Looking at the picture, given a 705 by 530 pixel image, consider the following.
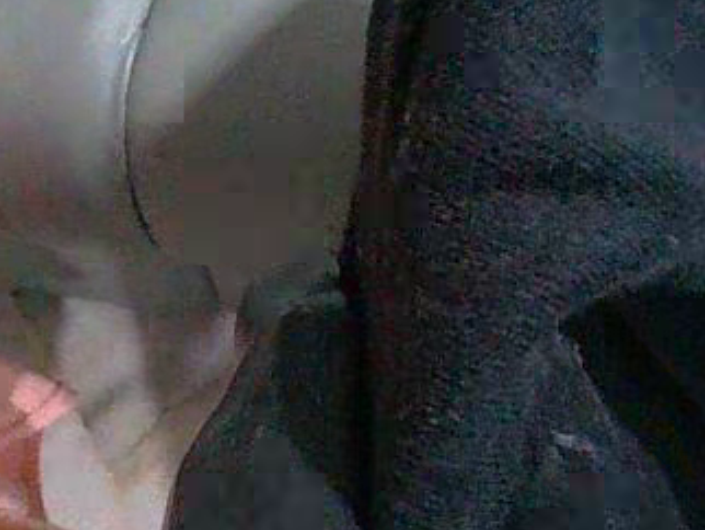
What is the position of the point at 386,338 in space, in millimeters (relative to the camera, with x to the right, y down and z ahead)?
(2, 5, 63)

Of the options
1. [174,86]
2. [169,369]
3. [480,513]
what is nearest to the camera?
[480,513]

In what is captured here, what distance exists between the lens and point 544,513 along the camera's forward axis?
0.201 feet

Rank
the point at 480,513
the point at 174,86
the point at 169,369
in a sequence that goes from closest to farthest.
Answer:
the point at 480,513 < the point at 174,86 < the point at 169,369

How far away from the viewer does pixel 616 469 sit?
6.5 centimetres

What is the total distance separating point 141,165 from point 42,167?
53mm

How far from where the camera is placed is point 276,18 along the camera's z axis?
0.458 m

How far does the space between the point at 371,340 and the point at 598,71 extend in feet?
0.086

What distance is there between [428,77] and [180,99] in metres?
0.404

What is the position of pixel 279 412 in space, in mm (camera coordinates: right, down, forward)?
(-6, 11, 68)

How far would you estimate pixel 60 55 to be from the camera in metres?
0.449

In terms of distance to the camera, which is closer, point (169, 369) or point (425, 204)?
point (425, 204)

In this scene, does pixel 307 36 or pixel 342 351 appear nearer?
pixel 342 351

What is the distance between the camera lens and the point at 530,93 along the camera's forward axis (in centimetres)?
6.0

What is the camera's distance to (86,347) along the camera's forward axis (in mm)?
832

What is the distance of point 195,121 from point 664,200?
1.314 ft

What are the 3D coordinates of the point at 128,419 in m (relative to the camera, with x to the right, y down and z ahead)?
(-0.203, 0.140, 0.802)

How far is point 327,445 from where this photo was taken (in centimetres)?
6.5

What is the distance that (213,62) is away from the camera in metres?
0.450

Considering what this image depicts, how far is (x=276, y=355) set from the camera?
7.5cm
